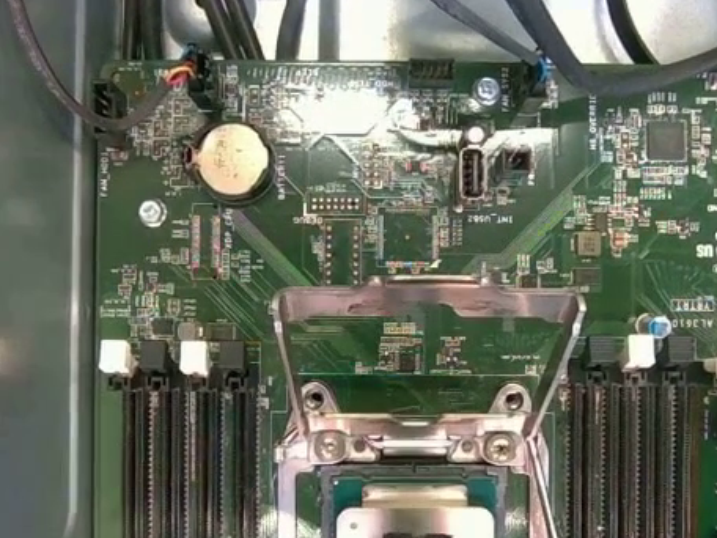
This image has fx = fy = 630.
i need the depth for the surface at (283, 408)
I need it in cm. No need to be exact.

Around 17 centimeters.

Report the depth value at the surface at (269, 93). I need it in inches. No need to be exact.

Estimated at 7 inches.

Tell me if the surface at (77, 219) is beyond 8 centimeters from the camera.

Yes

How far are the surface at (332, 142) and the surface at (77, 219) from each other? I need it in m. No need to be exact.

I get 0.07 meters.

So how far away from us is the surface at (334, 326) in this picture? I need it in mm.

It's roughly 176 millimeters from the lens.

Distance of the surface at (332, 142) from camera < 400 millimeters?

Yes

